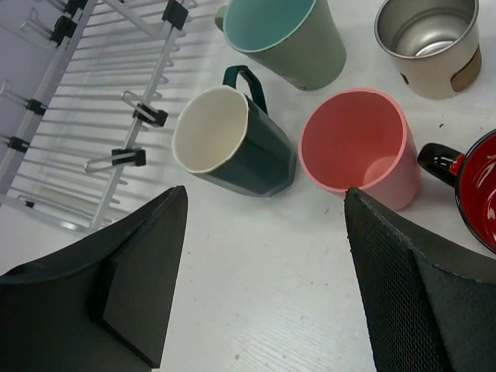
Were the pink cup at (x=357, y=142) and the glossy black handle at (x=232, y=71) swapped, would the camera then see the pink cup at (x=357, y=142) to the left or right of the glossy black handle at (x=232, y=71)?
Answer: Left.
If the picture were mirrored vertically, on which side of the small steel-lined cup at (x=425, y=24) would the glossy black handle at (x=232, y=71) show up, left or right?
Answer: Left.
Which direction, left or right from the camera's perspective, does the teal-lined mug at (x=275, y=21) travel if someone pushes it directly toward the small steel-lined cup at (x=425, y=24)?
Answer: Right.
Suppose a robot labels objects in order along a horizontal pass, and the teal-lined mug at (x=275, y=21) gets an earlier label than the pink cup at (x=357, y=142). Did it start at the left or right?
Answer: Left.
